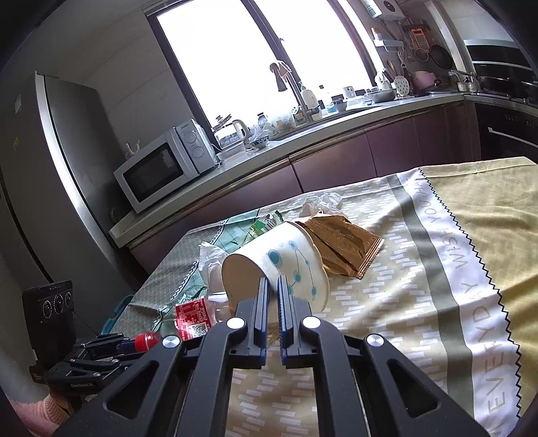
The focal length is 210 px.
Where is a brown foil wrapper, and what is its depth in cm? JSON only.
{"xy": [343, 245], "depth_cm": 22.5}
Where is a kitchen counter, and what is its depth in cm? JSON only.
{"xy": [303, 141], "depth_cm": 66.7}
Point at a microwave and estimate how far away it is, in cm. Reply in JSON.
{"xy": [161, 168], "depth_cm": 77.9}
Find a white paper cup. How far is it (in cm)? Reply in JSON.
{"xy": [286, 266], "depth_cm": 13.5}
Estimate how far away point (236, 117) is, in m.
1.067
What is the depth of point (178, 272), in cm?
38.1
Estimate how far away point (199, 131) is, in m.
0.778
